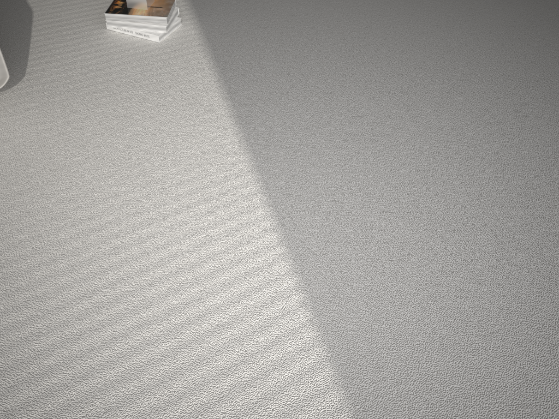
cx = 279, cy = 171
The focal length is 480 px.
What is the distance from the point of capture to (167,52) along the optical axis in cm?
199

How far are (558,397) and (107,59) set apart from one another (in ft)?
6.00

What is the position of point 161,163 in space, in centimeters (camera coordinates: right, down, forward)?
(-37, -2, 150)

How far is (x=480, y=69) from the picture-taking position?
2.02 m

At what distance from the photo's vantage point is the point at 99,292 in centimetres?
116

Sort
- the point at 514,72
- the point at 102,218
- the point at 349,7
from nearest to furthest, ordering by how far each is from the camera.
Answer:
the point at 102,218, the point at 514,72, the point at 349,7

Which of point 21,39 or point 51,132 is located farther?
point 21,39

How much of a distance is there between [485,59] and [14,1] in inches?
85.3

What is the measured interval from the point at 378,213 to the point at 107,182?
802 mm

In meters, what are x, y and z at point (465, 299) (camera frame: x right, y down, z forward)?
(0.46, 0.32, 1.20)

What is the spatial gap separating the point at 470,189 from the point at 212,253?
810 millimetres

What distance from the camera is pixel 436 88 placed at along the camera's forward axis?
1.90 meters

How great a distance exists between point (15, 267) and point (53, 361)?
0.29 m

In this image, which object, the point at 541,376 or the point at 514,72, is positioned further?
the point at 514,72

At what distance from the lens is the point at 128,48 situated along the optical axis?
2.00 meters

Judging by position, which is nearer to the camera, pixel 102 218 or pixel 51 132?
pixel 102 218

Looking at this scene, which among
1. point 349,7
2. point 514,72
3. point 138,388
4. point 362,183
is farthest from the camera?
point 349,7

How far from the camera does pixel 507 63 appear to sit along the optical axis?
2066 millimetres

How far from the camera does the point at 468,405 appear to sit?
101 centimetres

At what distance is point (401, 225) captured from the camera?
136 centimetres

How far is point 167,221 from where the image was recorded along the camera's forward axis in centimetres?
133

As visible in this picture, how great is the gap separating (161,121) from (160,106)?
94mm

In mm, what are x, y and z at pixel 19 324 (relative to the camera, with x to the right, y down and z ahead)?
(-587, 347, 1089)
